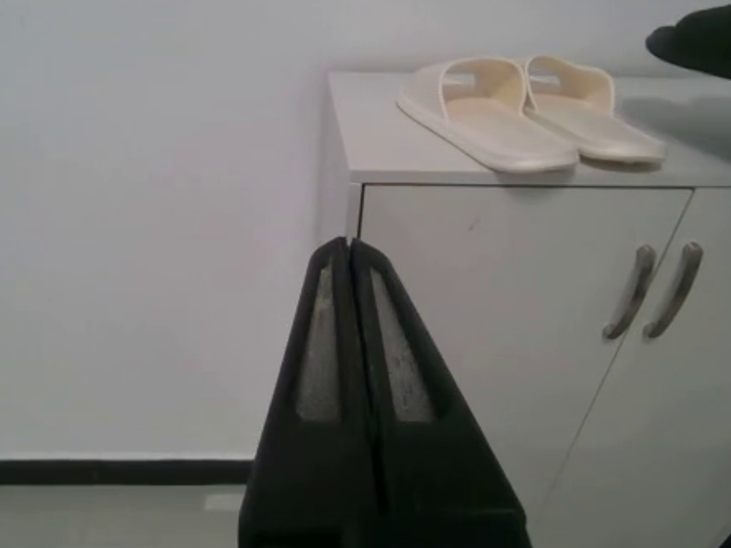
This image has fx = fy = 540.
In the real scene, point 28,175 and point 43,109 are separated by 7.7 cm, point to point.
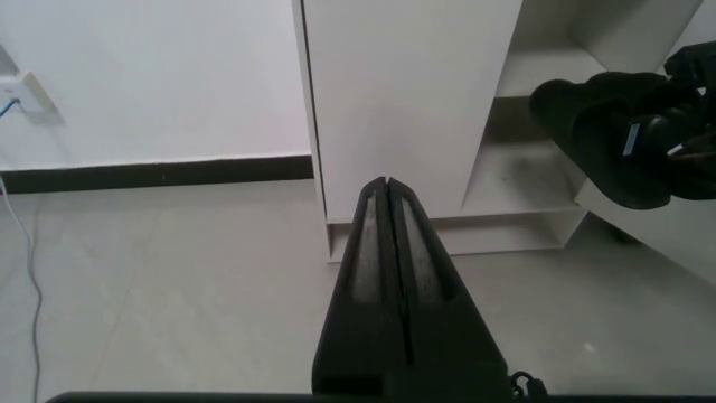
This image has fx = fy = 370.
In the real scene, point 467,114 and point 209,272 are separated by 50.7 cm, point to point.
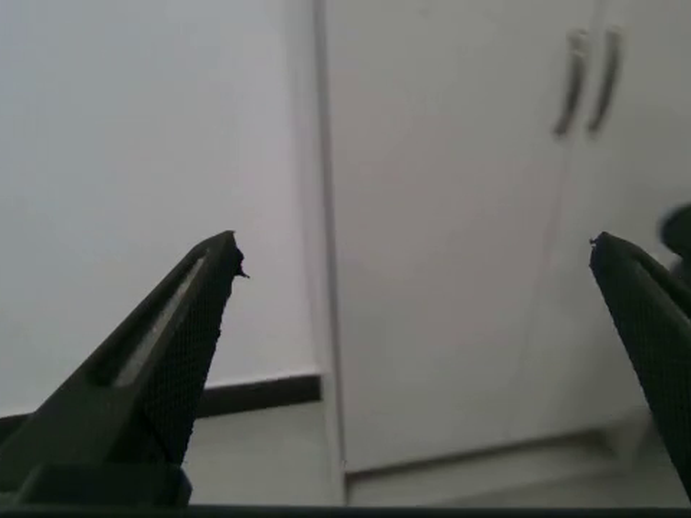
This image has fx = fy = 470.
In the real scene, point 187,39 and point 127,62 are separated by 7.1 cm, point to point.
